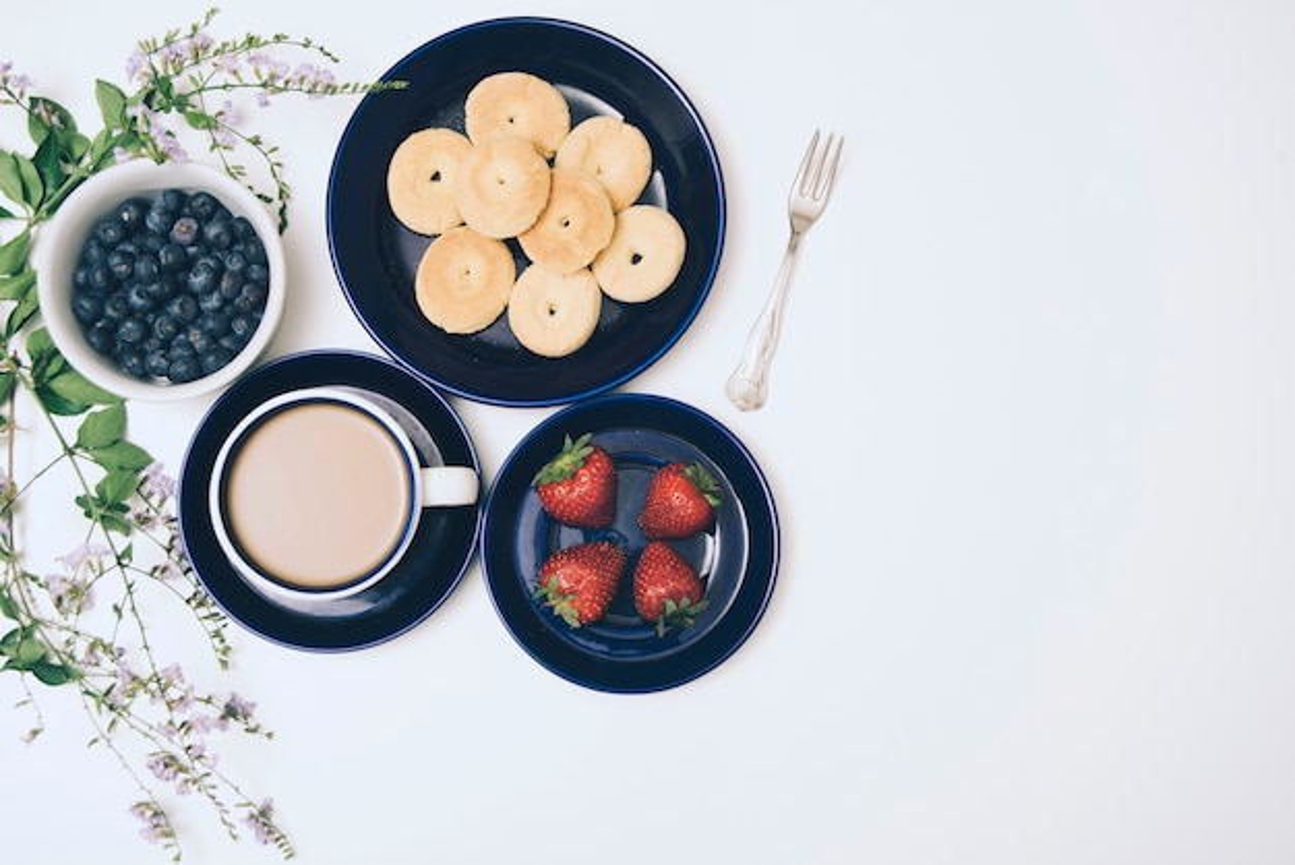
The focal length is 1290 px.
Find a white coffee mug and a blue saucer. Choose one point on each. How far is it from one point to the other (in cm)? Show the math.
White coffee mug: at (323, 493), depth: about 64.6 cm
Blue saucer: at (402, 582), depth: about 67.5 cm
Offset across the image: about 5.9 cm
Depth offset = 67.5 - 64.6 = 2.9 cm
Total distance = sqrt(offset across the image^2 + depth offset^2) = sqrt(5.9^2 + 2.9^2) = 6.6 cm
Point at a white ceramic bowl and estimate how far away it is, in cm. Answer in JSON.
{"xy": [79, 228], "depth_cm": 64.1}
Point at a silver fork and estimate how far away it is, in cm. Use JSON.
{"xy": [770, 317], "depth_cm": 68.5}
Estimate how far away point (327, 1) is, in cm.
68.9
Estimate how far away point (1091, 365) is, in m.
0.71
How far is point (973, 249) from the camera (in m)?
0.70
